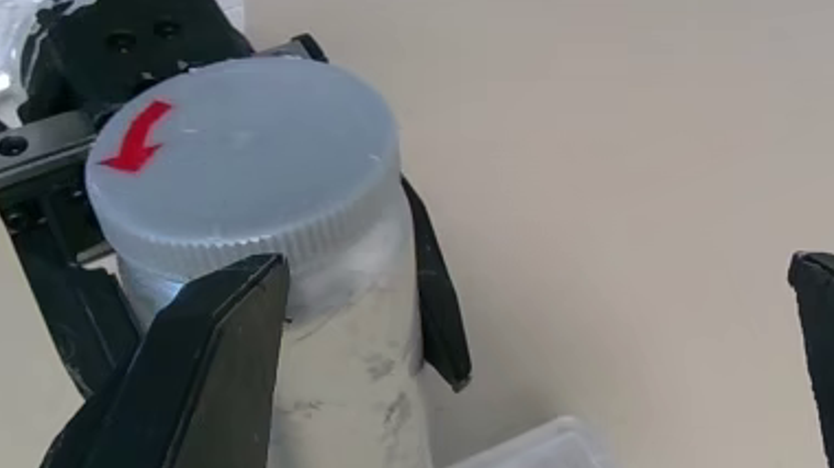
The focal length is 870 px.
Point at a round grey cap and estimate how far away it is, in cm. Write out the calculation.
Pixel: (235, 159)
Opposite edges: (86, 179), (399, 153)
Apparent size = √((399 - 86)² + (179 - 153)²) = 314 px
Physical size ≈ 5.5 cm
Depth = focal length × physical size / apparent size = 870 × 5.5 / 314 = 15.2 cm
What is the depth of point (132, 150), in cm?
15.5
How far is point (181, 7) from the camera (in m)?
0.212
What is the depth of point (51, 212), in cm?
18.7
